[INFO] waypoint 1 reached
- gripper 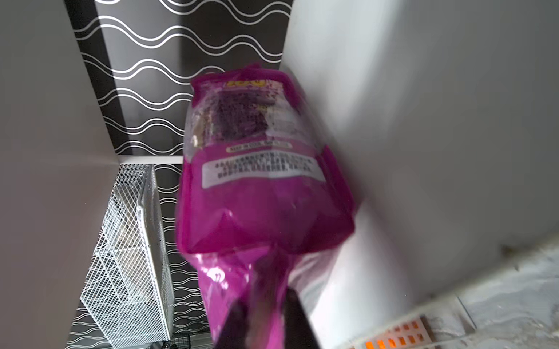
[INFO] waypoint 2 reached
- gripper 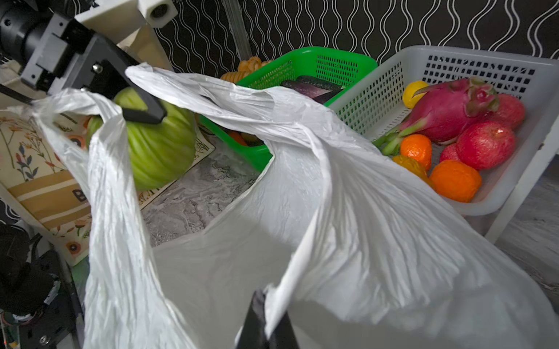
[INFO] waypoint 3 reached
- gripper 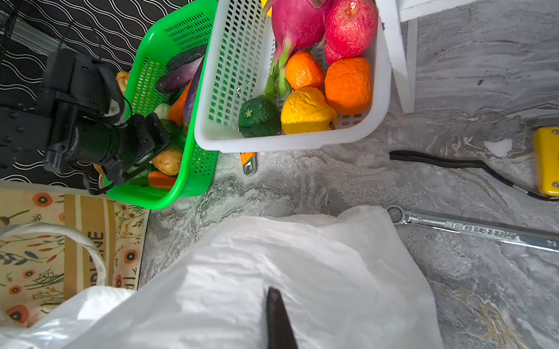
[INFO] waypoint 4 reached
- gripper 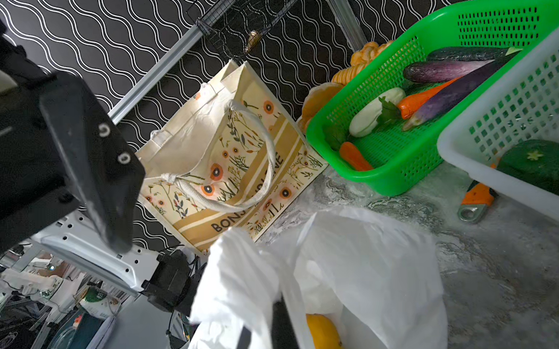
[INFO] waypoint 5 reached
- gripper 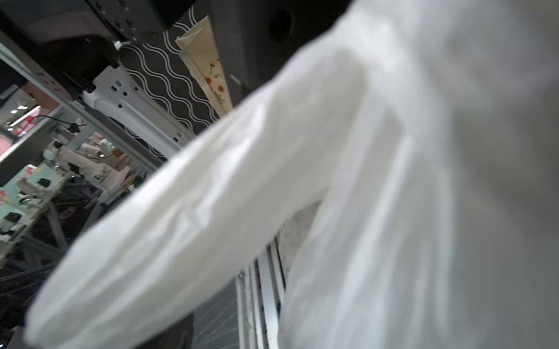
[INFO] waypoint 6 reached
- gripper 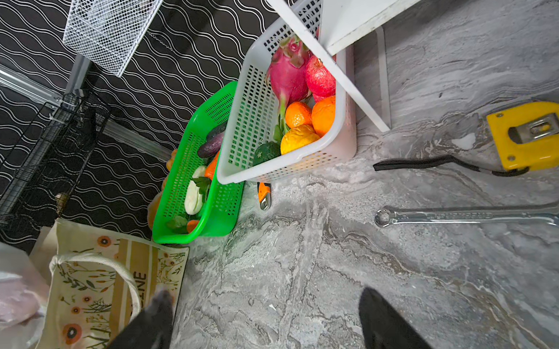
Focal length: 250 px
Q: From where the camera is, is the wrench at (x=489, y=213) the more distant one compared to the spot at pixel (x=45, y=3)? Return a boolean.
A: false
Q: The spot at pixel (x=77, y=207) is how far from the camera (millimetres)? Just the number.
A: 692
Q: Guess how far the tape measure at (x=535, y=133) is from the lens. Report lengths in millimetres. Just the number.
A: 226
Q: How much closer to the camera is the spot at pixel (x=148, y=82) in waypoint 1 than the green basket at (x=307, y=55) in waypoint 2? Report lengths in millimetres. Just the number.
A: 340
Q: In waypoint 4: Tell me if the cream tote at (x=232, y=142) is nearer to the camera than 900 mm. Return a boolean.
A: true
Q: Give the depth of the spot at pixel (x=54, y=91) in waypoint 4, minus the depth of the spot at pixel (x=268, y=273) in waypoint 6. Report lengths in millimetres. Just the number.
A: -303
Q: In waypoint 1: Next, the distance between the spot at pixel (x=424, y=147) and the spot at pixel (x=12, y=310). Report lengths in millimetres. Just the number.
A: 203
